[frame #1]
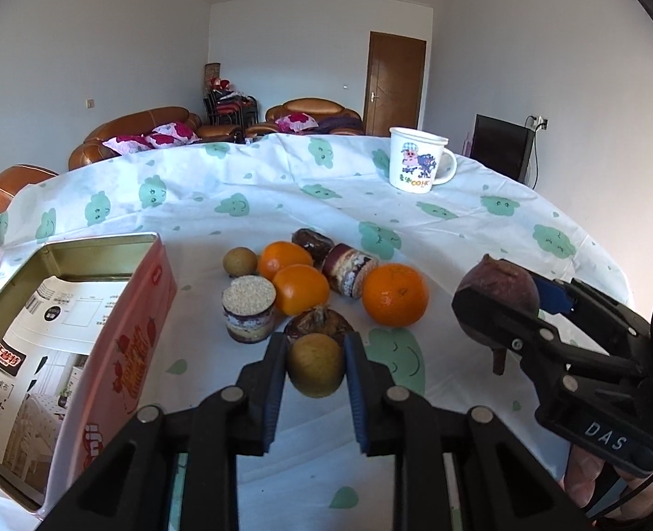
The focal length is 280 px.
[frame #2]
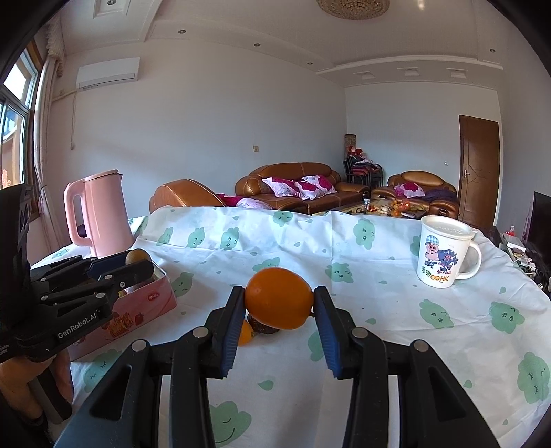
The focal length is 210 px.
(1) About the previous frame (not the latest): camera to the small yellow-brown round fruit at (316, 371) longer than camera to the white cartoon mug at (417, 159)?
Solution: No.
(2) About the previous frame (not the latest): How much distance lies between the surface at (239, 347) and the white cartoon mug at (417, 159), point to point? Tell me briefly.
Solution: distance from the surface at (239, 347) to the white cartoon mug at (417, 159) is roughly 37.7cm
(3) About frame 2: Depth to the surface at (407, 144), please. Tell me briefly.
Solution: The estimated depth of the surface at (407, 144) from the camera is 332.3cm.
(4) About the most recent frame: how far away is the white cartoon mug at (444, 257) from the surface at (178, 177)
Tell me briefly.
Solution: Between the surface at (178, 177) and the white cartoon mug at (444, 257), the distance is 266.7cm.
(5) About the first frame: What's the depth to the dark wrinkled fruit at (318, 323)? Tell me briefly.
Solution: The dark wrinkled fruit at (318, 323) has a depth from the camera of 15.5cm.
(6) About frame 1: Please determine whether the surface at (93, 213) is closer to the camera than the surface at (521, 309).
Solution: No.
